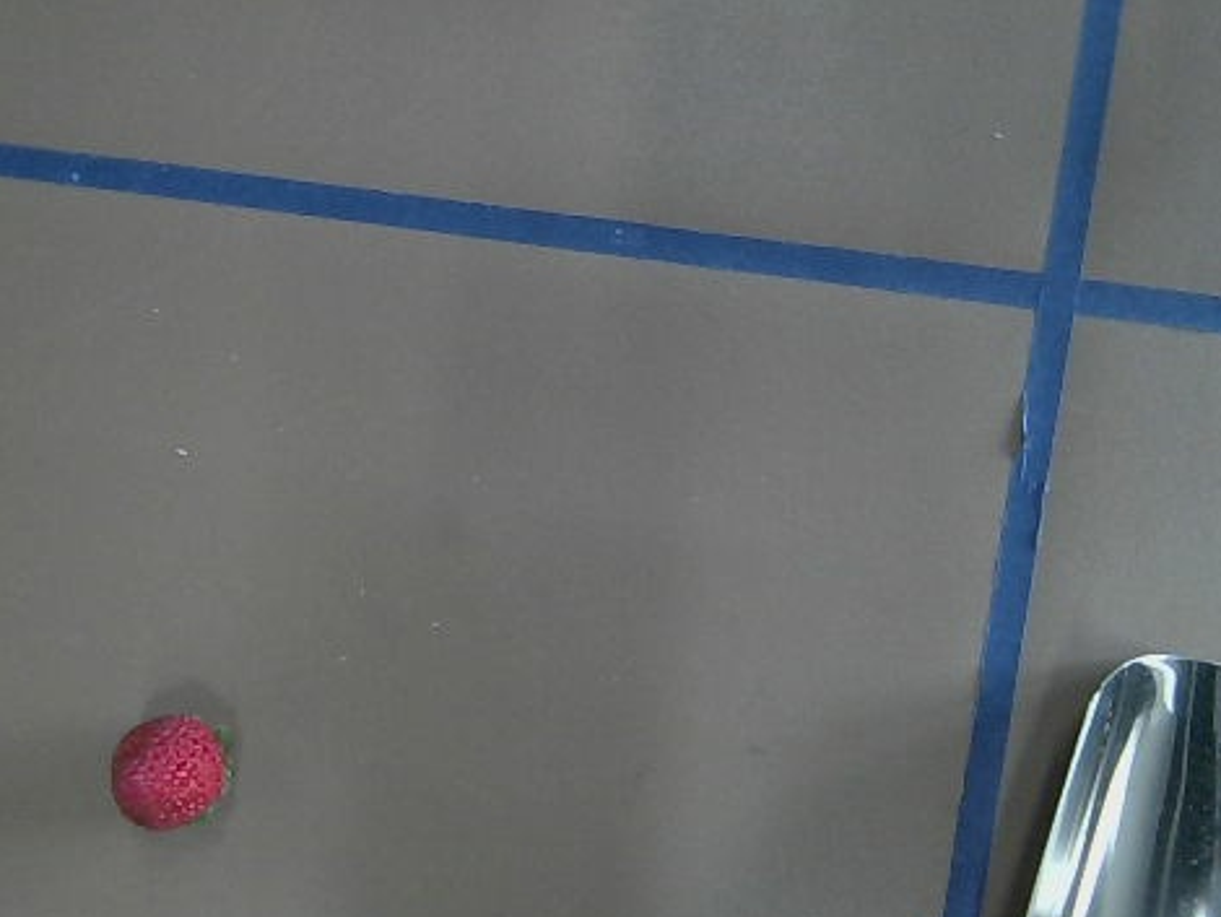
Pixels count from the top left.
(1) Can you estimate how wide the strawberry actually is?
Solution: About 31 millimetres
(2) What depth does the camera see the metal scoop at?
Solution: About 311 millimetres
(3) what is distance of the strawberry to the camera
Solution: About 327 millimetres
